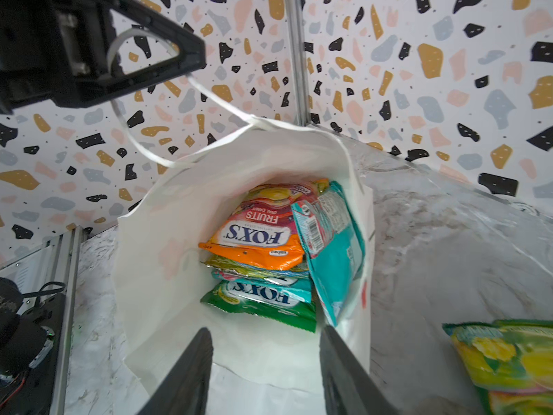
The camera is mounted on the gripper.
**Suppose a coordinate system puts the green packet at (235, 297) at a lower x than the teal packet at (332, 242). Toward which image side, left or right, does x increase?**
right

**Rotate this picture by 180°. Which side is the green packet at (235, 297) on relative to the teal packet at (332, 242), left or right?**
right

